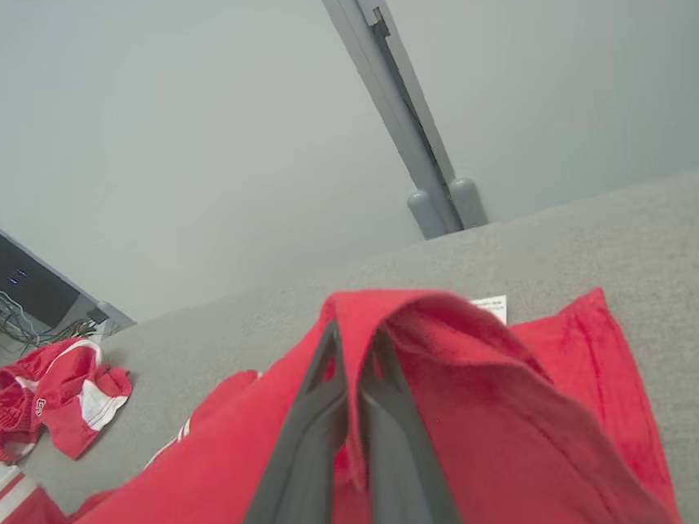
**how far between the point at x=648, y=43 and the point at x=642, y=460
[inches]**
About 19.7 inches.

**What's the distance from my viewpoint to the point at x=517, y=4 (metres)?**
About 0.468 metres.

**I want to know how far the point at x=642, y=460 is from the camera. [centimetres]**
About 16.1 centimetres.

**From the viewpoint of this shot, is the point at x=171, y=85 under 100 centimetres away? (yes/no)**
Yes.

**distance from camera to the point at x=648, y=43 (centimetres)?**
About 46.4 centimetres.

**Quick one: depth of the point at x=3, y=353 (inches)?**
About 88.7 inches.

